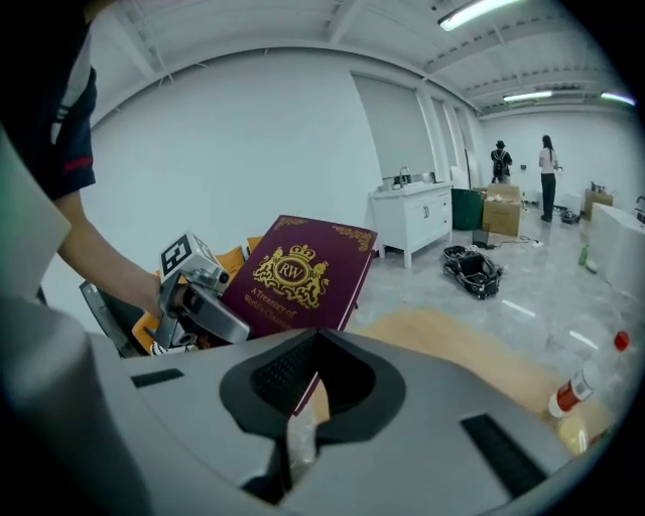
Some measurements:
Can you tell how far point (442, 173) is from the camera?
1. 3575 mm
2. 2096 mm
2.
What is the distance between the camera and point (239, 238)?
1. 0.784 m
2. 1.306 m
2.
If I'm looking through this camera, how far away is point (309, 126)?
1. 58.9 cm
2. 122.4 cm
2.
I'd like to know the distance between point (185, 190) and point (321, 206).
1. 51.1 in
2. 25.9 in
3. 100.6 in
1.
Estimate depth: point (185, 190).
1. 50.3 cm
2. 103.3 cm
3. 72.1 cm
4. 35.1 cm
2.
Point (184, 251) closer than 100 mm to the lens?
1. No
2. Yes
1.
